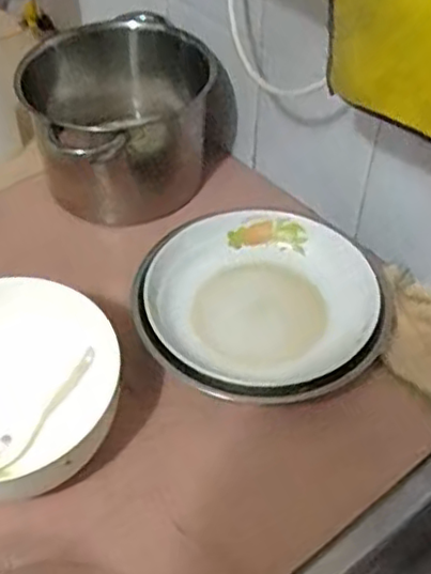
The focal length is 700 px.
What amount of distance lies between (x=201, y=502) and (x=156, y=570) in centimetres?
6.1

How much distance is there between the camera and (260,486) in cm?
53.8

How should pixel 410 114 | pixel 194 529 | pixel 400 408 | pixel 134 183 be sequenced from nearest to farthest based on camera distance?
1. pixel 410 114
2. pixel 194 529
3. pixel 400 408
4. pixel 134 183

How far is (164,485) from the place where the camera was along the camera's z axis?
53.9 centimetres

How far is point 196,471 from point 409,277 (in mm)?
261

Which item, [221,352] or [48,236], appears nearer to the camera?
[221,352]

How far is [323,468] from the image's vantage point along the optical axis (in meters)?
0.546

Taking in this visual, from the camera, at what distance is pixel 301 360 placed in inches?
23.94

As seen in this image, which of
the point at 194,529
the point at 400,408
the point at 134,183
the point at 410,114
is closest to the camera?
the point at 410,114

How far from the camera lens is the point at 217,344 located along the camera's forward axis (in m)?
0.615

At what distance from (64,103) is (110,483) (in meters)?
0.468

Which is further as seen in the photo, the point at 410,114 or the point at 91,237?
the point at 91,237

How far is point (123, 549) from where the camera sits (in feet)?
1.673

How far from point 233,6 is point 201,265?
23.2cm

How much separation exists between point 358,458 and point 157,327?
194 mm

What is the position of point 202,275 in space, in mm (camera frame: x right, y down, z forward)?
(-13, -11, 653)

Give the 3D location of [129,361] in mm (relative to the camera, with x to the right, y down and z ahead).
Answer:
(-76, 66, 613)

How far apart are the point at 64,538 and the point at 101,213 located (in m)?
0.337

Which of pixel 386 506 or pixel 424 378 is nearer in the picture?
pixel 386 506

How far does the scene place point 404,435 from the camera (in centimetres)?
56.0

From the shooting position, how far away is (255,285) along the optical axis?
642mm

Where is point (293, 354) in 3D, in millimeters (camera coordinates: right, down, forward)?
(67, 59, 612)

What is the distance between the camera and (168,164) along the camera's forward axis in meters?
0.686
